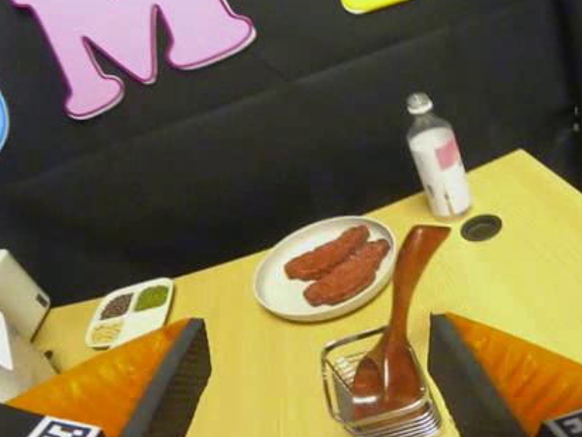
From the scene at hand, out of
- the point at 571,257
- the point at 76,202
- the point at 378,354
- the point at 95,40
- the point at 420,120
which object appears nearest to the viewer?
the point at 378,354

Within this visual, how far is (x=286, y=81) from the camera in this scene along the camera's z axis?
2.286ft

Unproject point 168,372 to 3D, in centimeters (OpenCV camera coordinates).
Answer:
(-3.4, 5.0, 11.8)

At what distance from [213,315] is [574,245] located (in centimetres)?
46.6

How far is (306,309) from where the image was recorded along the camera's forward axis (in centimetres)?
54.4

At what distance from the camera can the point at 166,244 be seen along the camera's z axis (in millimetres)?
826

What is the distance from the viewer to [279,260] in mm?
642

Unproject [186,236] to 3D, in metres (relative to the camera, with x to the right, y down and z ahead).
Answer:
(-0.190, 0.041, 0.821)

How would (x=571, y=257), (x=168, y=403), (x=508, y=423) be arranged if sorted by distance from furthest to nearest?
1. (x=571, y=257)
2. (x=168, y=403)
3. (x=508, y=423)

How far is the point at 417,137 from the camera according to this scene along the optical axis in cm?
52.7

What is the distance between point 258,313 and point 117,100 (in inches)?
17.25

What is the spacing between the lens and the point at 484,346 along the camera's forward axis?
122 millimetres

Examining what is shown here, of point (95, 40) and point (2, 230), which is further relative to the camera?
point (2, 230)

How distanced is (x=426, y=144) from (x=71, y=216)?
2.079ft

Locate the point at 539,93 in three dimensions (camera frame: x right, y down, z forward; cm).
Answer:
(49.1, -25.8, 76.6)

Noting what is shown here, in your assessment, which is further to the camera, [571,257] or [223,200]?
[223,200]

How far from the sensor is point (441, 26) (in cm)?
67.8

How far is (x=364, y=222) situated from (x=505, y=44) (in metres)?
0.47

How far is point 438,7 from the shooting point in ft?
2.17

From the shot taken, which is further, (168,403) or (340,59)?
(340,59)

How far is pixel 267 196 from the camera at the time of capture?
79.8 centimetres

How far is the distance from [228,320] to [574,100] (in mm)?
817

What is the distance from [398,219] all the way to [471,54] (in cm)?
37.4
